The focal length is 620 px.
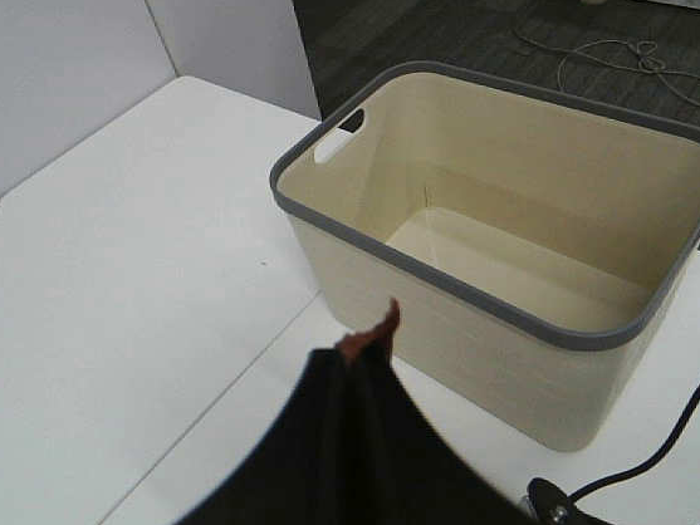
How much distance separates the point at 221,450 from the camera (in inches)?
25.71

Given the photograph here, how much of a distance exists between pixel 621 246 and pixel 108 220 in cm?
70.9

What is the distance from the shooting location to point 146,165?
101.8cm

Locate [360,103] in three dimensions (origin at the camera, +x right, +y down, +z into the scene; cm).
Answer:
(1.1, -17.2, 66.1)

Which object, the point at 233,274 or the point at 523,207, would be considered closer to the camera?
the point at 523,207

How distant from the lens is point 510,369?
514 millimetres

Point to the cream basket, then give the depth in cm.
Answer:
(446, 285), 47.6 cm

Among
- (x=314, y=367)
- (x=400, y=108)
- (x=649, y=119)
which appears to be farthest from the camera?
(x=400, y=108)

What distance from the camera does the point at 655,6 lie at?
2356mm

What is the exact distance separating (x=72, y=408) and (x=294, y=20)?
102.7 centimetres

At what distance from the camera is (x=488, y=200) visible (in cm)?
74.9

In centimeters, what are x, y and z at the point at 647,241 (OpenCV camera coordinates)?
(30.2, -2.2, 63.6)

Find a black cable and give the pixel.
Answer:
[669,441]

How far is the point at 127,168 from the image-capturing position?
1.020 metres

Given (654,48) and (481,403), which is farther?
(654,48)

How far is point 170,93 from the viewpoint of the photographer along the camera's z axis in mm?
1161

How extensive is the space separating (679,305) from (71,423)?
26.47 inches

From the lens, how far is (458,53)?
2414 mm

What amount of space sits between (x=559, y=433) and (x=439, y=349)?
0.408ft
